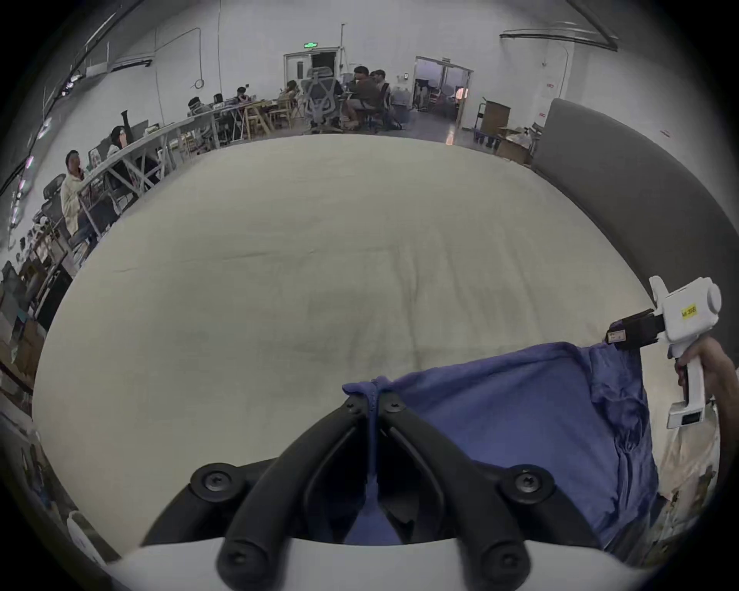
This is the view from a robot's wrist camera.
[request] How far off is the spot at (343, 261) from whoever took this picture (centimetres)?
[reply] approximately 31.1 centimetres
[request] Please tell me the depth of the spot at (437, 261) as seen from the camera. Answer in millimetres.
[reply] approximately 324 millimetres
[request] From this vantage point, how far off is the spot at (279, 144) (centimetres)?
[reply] approximately 78.6 centimetres
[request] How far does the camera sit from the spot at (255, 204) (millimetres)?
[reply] approximately 413 millimetres
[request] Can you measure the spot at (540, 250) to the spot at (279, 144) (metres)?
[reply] approximately 1.065 metres
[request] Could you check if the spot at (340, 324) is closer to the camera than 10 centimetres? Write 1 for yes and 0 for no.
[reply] 0
